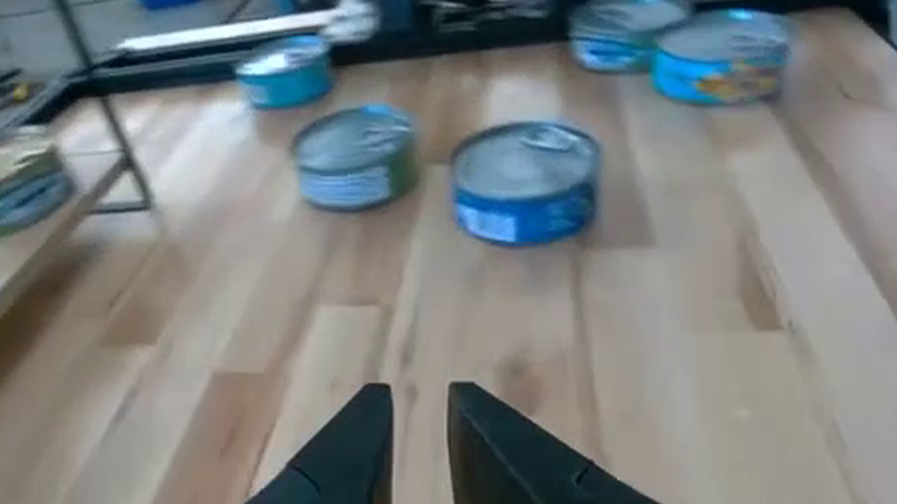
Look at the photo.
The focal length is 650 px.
- How wide is the green-labelled tin at (356,145) where the fingers would close on it? Answer in a sentence.
- The green-labelled tin at (356,145) measures 0.075 m across.
- What's the camera's distance to the blue-sided tin at (723,56)? Answer in a sentence.
- The distance from the camera to the blue-sided tin at (723,56) comes out to 0.424 m.
